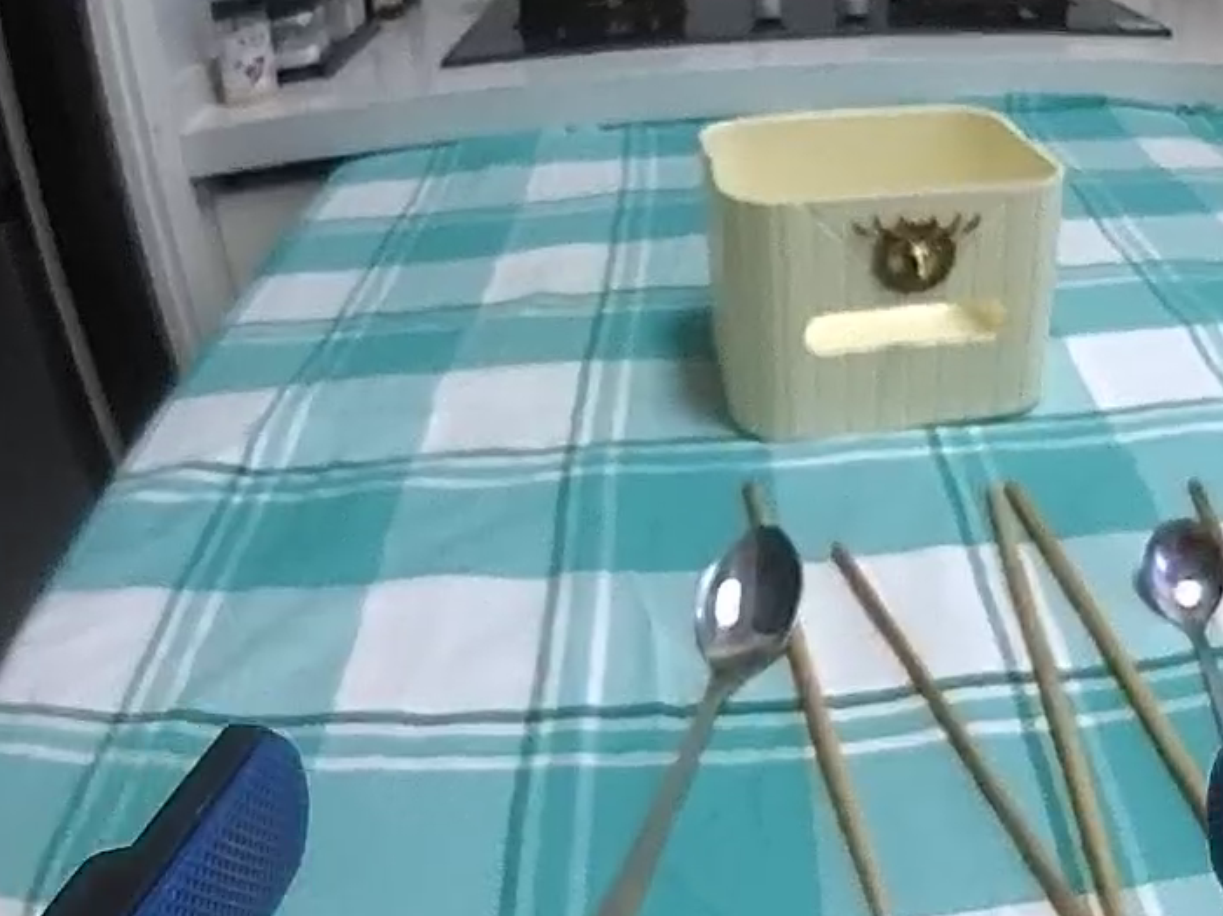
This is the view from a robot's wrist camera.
1. Any idea how wide the cream utensil box at column 880, row 248 is, in inches? A rough figure will do. Reply in plain English.
Best guess: 6 inches.
2. Tell me the distance from the camera to the cream utensil box at column 880, row 248. Answer in inches. A rough figure will do. Reply in plain English.
Depth: 18 inches.
